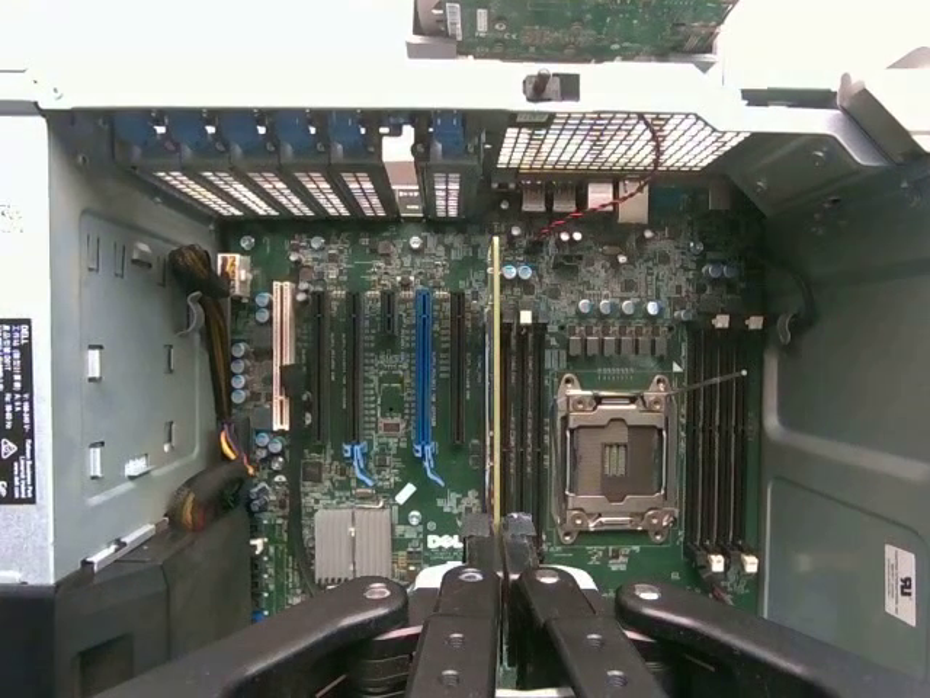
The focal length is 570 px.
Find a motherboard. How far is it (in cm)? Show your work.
Pixel: (417, 428)
Edge pixels: (234, 405), (759, 395)
Apparent size = √((759 − 234)² + (405 − 395)²) = 525 px
True size ≈ 31.8 cm
Depth = focal length × true size ÷ apparent size = 570 × 31.8 ÷ 525 = 34.5 cm
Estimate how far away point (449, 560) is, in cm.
34.5
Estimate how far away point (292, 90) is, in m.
0.190
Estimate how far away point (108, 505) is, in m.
0.229
